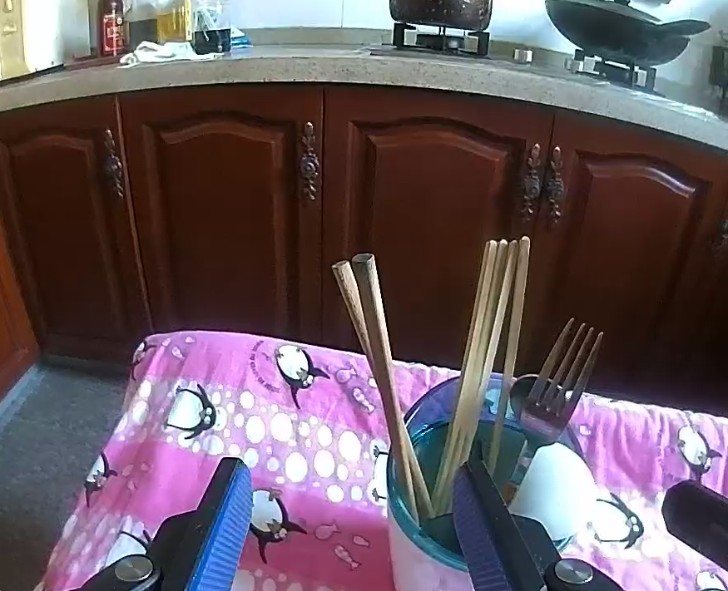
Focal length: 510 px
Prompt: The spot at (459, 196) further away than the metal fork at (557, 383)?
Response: Yes

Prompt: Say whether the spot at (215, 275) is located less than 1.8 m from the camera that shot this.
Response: Yes

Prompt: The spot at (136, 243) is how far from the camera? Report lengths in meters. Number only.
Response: 1.015

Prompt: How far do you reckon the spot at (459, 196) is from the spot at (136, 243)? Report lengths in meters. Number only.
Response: 0.666

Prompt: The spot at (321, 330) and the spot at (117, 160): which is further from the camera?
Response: spot at (321, 330)

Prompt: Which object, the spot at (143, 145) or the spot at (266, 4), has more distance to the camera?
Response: spot at (266, 4)

